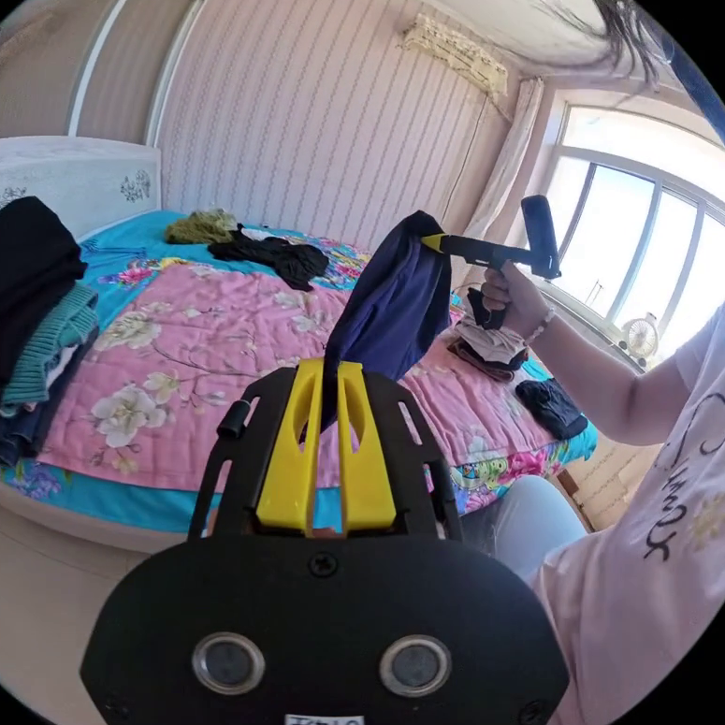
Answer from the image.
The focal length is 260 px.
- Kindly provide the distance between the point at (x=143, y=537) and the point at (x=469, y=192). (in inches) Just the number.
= 123.2
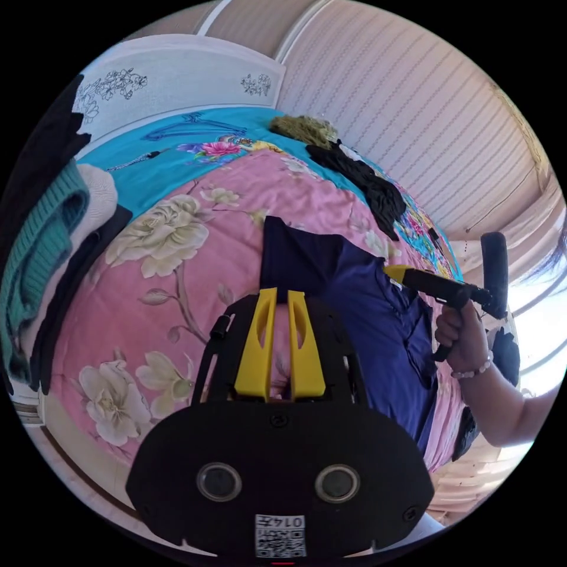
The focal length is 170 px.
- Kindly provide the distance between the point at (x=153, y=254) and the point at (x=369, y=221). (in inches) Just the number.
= 23.4
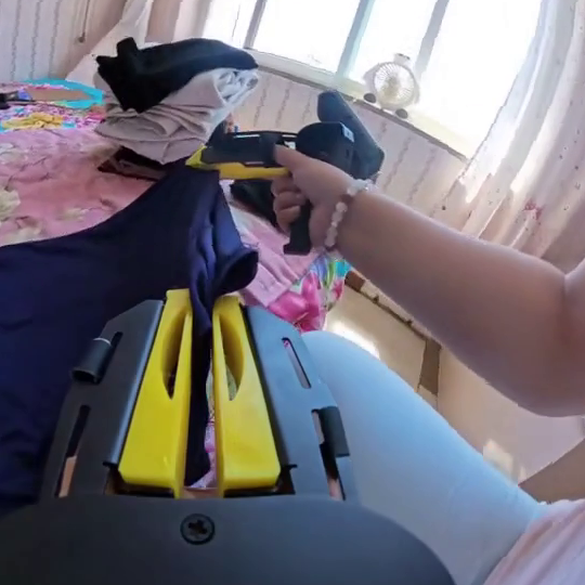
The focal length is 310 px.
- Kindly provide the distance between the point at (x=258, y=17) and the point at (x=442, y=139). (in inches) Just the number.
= 53.5
